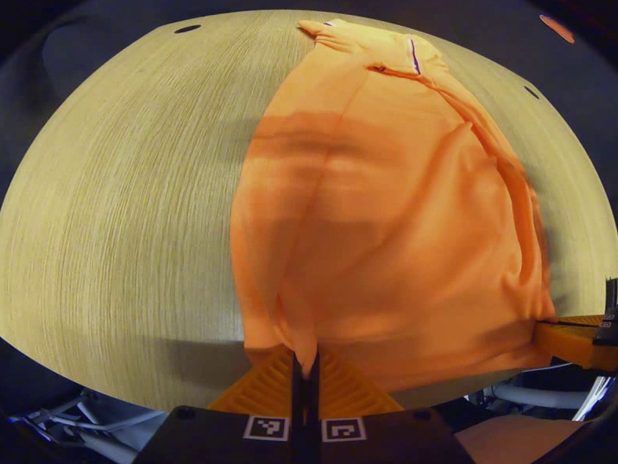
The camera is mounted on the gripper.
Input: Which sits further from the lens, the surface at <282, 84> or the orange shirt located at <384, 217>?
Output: surface at <282, 84>
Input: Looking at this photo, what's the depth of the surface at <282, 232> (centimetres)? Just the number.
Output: 15.6
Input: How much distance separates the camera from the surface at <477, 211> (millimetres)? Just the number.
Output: 179
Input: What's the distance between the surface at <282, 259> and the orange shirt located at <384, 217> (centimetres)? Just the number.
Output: 7.7
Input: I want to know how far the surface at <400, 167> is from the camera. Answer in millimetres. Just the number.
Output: 185
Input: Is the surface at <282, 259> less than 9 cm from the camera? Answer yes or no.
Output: no
